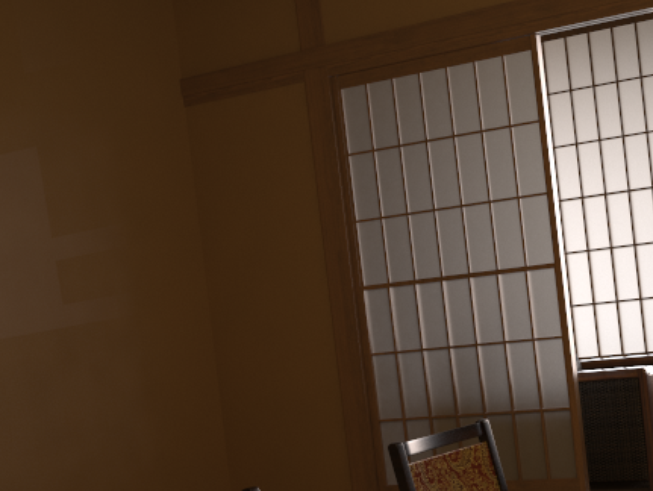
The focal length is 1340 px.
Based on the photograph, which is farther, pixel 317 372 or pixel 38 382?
pixel 317 372

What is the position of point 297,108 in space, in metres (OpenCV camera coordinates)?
(-0.12, -0.61, 6.08)

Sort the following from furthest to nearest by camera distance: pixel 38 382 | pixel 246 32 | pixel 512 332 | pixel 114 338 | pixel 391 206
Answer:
pixel 391 206 > pixel 512 332 > pixel 246 32 > pixel 114 338 > pixel 38 382

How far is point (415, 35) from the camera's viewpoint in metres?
5.72

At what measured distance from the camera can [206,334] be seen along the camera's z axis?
6.35m

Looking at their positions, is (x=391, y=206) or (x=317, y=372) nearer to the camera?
(x=317, y=372)

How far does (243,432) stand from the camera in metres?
6.29

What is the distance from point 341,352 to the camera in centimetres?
597

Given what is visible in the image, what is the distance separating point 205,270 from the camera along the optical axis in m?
6.39

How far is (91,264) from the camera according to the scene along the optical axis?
578cm

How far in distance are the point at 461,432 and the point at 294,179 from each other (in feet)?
7.97

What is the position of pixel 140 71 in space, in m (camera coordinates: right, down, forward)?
(-0.83, -0.77, 6.19)

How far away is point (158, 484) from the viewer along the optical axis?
5.93 meters

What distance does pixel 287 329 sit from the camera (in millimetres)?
6141

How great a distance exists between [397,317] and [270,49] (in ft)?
12.4

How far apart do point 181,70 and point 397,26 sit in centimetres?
118

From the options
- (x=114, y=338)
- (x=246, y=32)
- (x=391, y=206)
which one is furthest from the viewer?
(x=391, y=206)

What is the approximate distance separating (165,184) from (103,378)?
996mm

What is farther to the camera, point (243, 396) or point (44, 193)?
point (243, 396)

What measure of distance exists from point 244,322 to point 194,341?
246 millimetres

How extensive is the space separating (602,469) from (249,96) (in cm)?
231

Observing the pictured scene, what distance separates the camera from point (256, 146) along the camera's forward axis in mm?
6206

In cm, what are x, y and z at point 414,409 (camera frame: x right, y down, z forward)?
(63, 118, 962)
